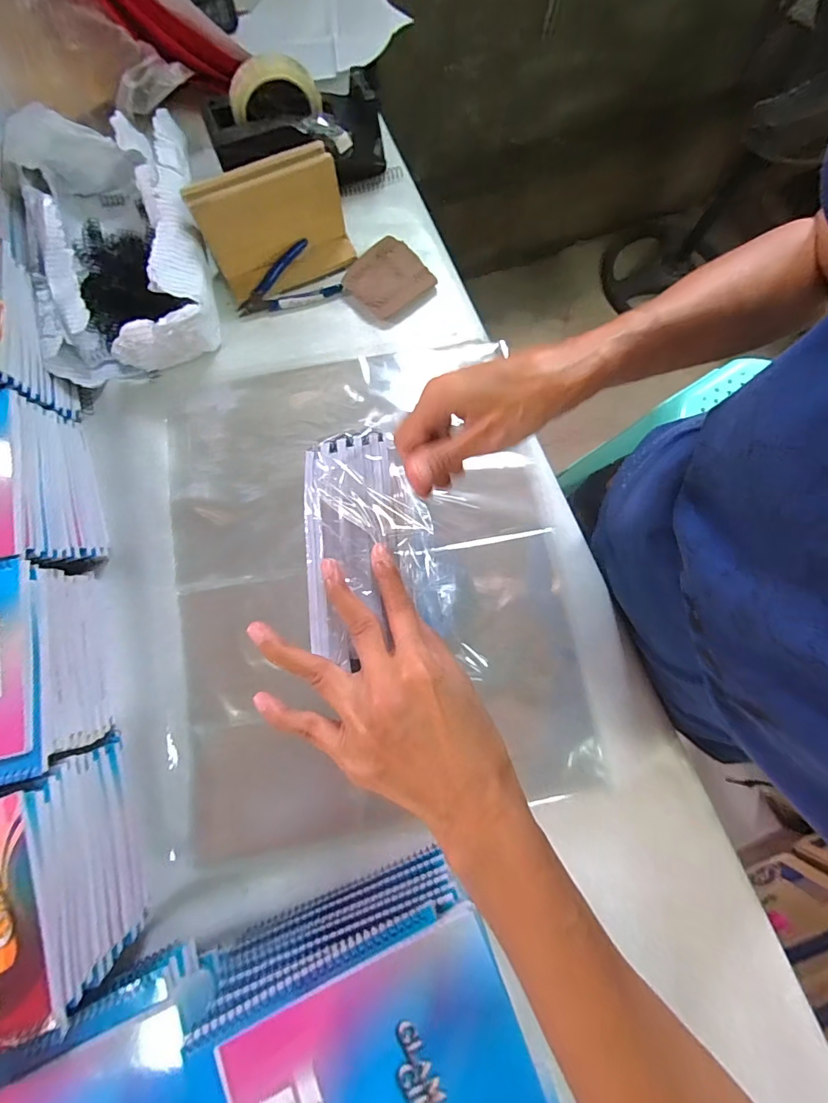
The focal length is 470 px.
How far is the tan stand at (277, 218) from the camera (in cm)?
53.7
